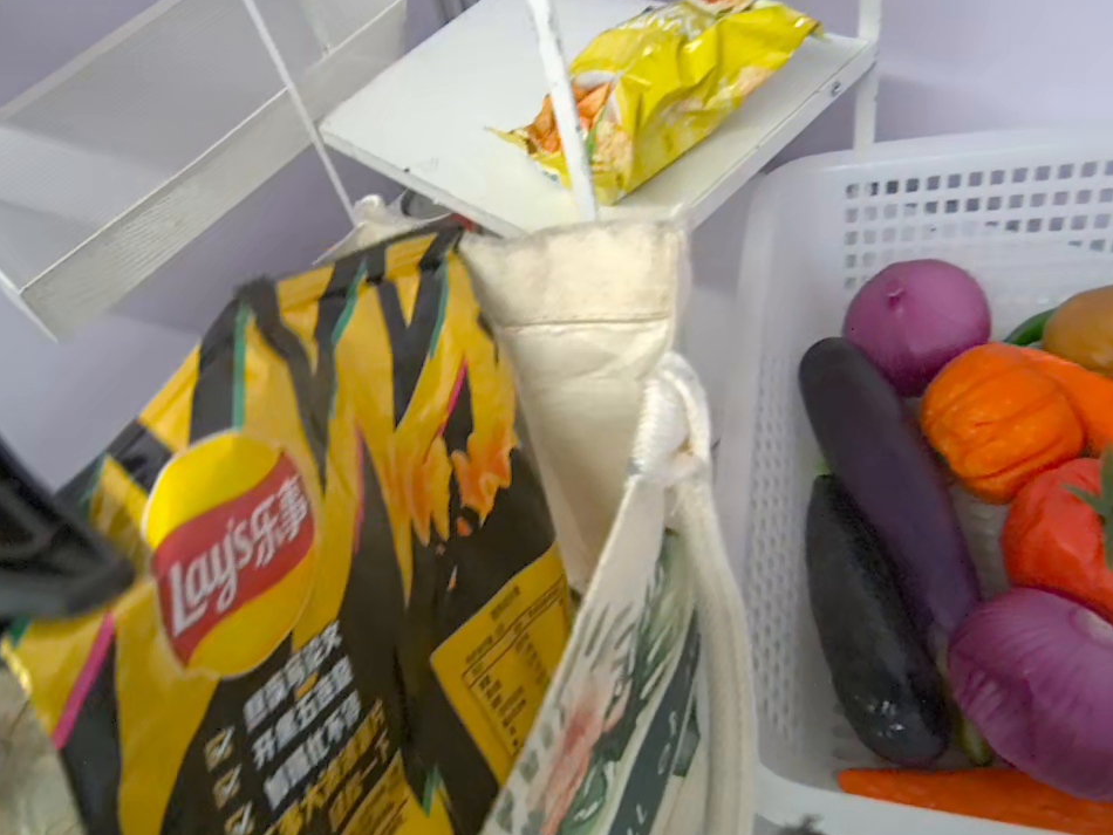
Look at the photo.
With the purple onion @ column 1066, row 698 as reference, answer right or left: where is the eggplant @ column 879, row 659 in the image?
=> Left
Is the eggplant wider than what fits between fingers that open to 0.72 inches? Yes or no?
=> Yes
